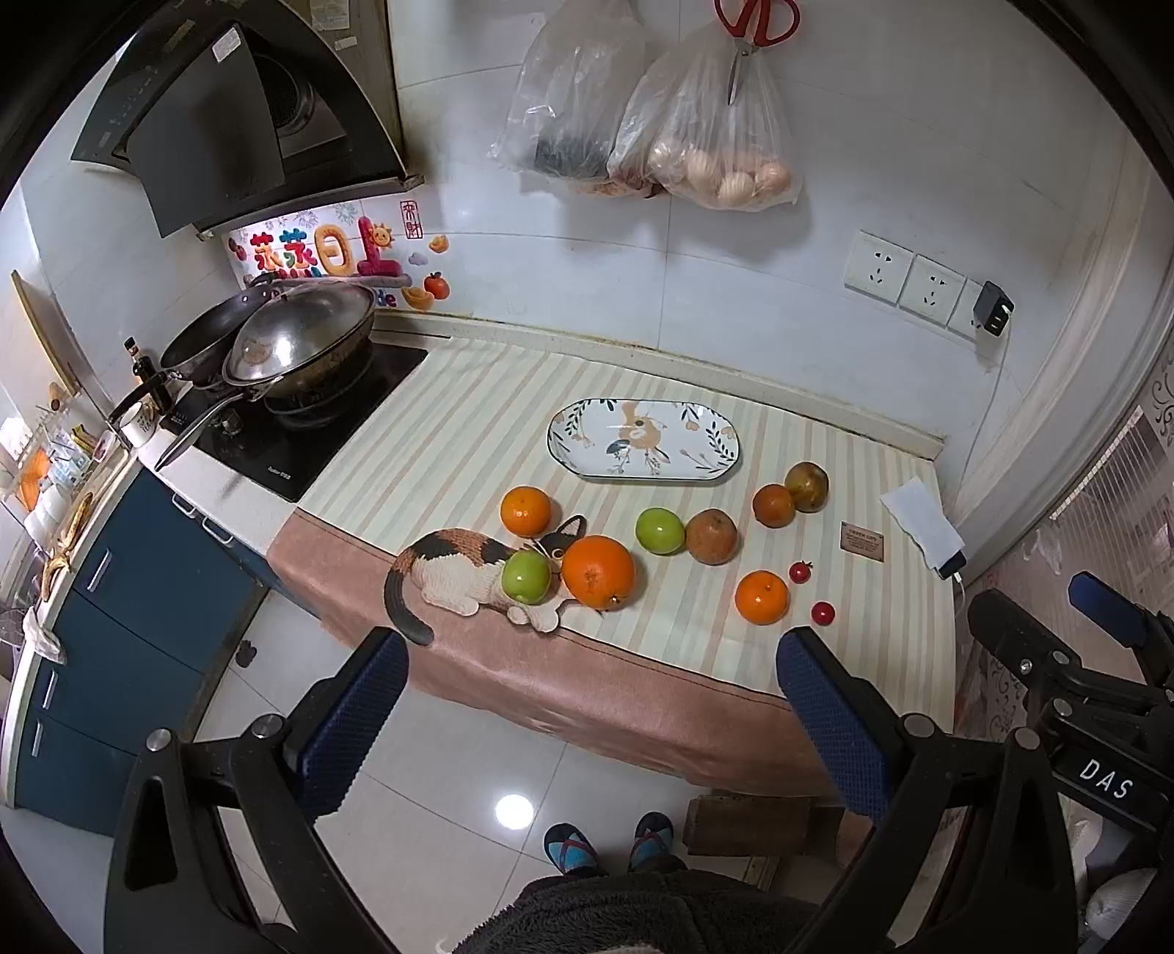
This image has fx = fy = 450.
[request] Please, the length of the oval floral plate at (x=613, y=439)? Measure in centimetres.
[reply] approx. 27.8 cm
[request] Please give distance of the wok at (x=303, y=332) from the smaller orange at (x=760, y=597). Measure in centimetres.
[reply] approx. 77.4 cm
